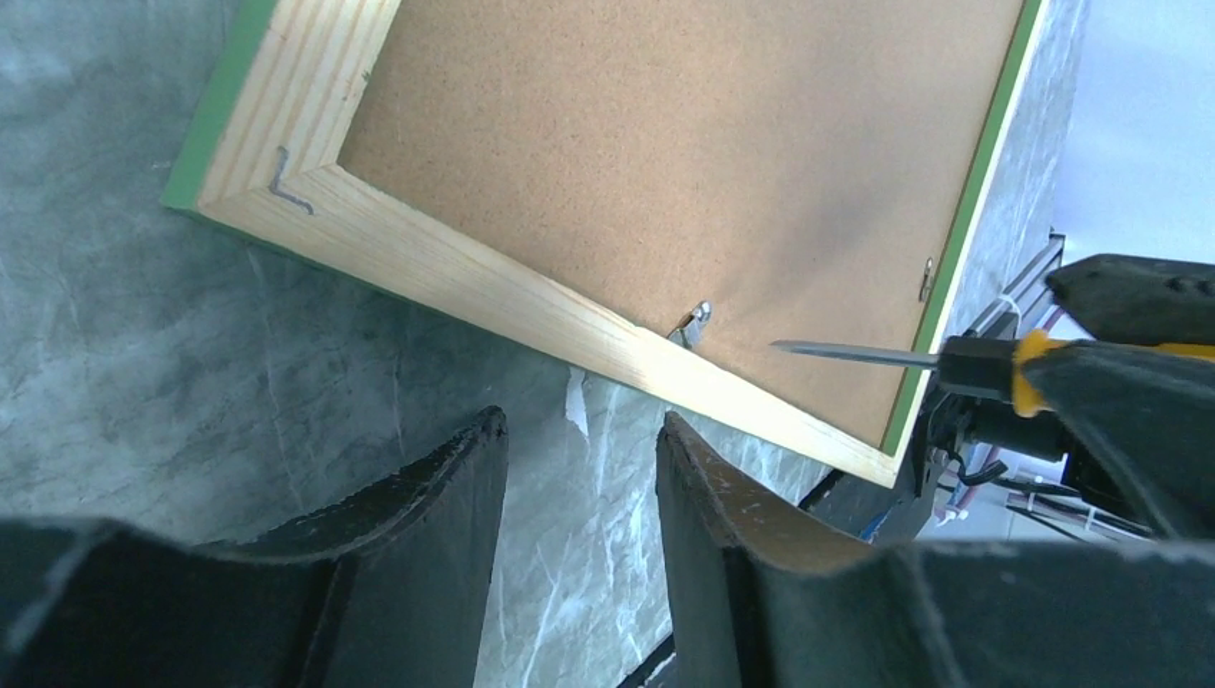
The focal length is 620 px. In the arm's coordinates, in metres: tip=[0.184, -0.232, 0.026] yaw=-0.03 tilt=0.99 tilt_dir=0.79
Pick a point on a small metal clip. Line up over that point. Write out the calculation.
Small metal clip: at (685, 336)
Where the gripper would land: (535, 404)
Gap right in the picture ≈ 0.044 m
Gap up in the picture ≈ 0.014 m
Picture right, in the arm's axes = (cos(yaw), sin(yaw)) = (cos(-0.03), sin(-0.03)) = (1.000, -0.030)
Picture up, in the arm's axes = (-sin(yaw), cos(yaw)) = (0.030, 1.000)
Move = gap right × picture right + gap up × picture up = 0.044 × (1.000, -0.030) + 0.014 × (0.030, 1.000) = (0.044, 0.013) m
Goal = tip + move = (0.184, -0.232) + (0.044, 0.013) = (0.228, -0.219) m
Length of the move = √(0.044² + 0.013²) = 0.046 m
Lined up already (within 0.02 m)? 0.046 ≥ 0.02, so no
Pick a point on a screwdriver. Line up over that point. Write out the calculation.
Screwdriver: at (976, 364)
Where the gripper would land: (535, 404)
Gap right in the picture ≈ 0.052 m
Gap up in the picture ≈ 0.018 m
Picture right, in the arm's axes = (cos(yaw), sin(yaw)) = (cos(-0.03), sin(-0.03)) = (1.000, -0.030)
Picture up, in the arm's axes = (-sin(yaw), cos(yaw)) = (0.030, 1.000)
Move = gap right × picture right + gap up × picture up = 0.052 × (1.000, -0.030) + 0.018 × (0.030, 1.000) = (0.053, 0.016) m
Goal = tip + move = (0.184, -0.232) + (0.053, 0.016) = (0.237, -0.216) m
Length of the move = √(0.053² + 0.016²) = 0.055 m
Lined up already (within 0.02 m)? 0.055 ≥ 0.02, so no
